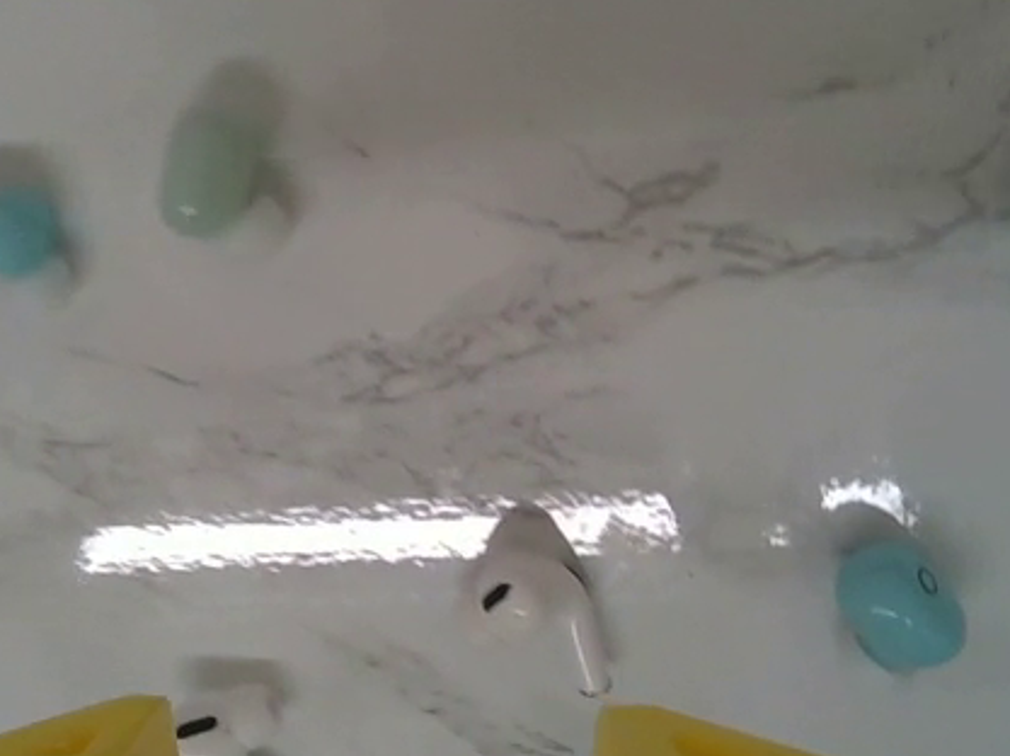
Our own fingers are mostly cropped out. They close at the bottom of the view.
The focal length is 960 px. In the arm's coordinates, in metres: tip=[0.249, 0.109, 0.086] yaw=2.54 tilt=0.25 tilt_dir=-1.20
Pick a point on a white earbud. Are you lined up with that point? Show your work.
White earbud: pixel (221, 728)
Where the gripper would land: (481, 445)
Gap right in the picture ~ -0.049 m
Gap up in the picture ~ -0.061 m
Picture right, in the arm's axes = (cos(yaw), sin(yaw)) = (cos(2.54), sin(2.54)) = (-0.824, 0.566)
Picture up, in the arm's axes = (-sin(yaw), cos(yaw)) = (-0.566, -0.824)
Move = gap right * picture right + gap up * picture up = -0.049 * (-0.824, 0.566) + (-0.061) * (-0.566, -0.824) = (0.075, 0.023) m
Target = tip + move = (0.249, 0.109) + (0.075, 0.023) = (0.324, 0.132) m
Length of the move = sqrt(0.075**2 + 0.023**2) = 0.078 m
Lined up (within 0.02 m)? 0.078 >= 0.02, so no
